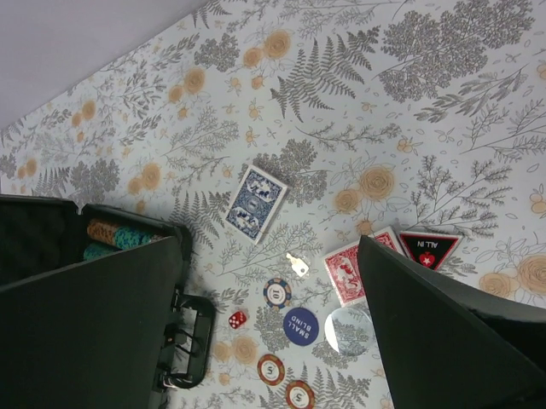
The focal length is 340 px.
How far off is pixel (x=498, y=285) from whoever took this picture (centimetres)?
33 cm
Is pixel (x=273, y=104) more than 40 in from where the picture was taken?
No
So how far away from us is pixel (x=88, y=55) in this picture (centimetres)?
60 cm
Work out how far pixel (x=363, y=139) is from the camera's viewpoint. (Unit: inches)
16 in
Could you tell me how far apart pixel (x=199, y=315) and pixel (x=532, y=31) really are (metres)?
0.51 m
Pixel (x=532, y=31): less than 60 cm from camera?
Yes
